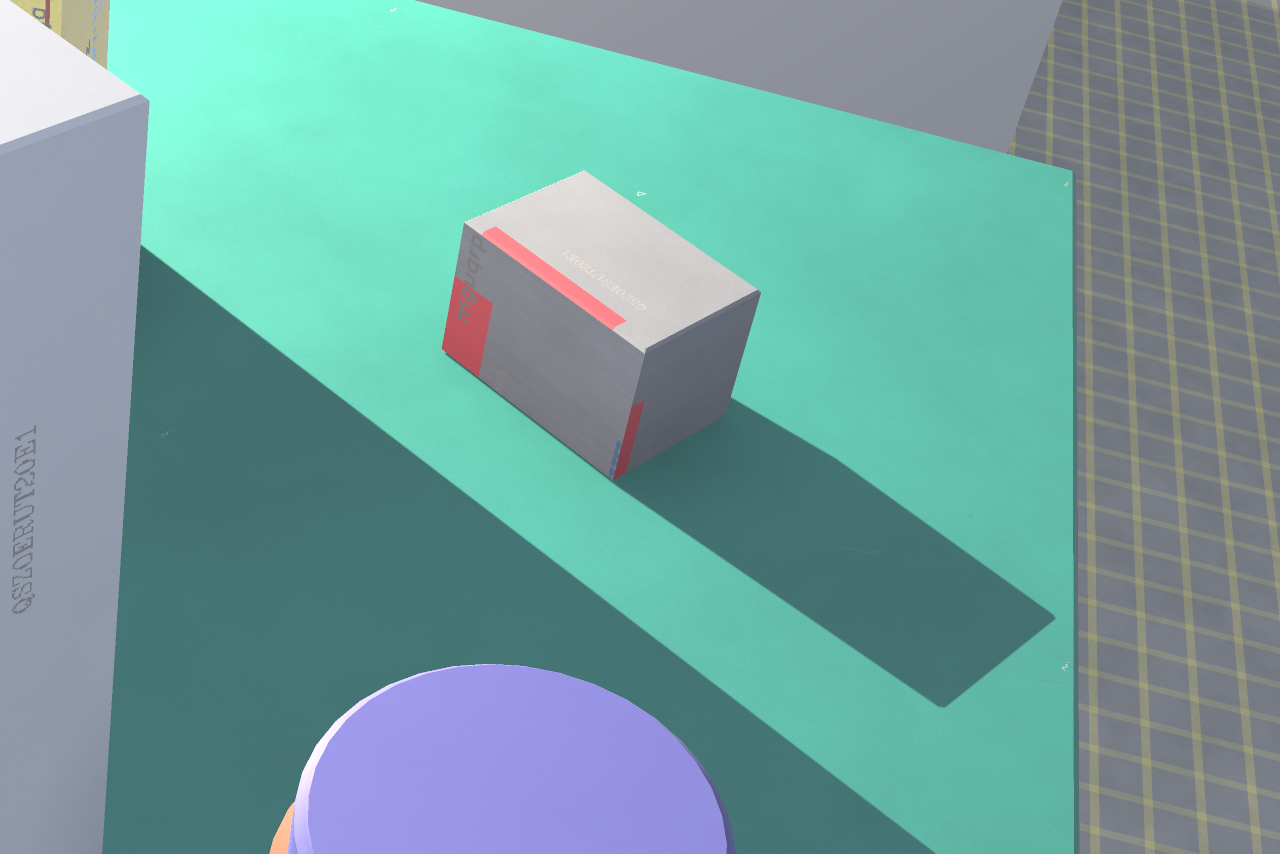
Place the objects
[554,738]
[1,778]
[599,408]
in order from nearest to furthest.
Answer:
[1,778]
[554,738]
[599,408]

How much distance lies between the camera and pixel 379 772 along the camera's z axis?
348 mm

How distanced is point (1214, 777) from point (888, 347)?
118.4 centimetres

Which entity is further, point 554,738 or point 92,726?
point 554,738

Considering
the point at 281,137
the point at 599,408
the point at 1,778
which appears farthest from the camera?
the point at 281,137

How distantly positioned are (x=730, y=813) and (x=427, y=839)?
153mm

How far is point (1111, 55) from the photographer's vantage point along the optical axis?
262.6cm

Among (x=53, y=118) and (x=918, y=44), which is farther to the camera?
(x=918, y=44)

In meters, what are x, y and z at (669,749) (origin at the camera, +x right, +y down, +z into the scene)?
(0.005, 0.055, 0.364)

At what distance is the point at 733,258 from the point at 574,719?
0.994ft

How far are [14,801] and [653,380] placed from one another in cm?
24.7

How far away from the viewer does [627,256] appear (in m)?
0.560

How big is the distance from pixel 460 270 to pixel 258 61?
153 mm

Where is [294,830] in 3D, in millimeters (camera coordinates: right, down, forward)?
(-54, 63, 338)

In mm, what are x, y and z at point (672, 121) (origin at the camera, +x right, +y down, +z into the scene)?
(11, -100, 701)

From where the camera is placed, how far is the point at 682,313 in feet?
1.791

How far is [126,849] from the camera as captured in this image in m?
0.441

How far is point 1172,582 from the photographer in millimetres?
1882

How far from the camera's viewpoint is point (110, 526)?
0.307 m

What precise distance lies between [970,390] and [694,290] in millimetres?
108

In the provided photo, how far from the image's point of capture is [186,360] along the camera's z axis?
562mm

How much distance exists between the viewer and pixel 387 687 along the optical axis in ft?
1.192

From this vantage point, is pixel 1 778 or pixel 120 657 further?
pixel 120 657
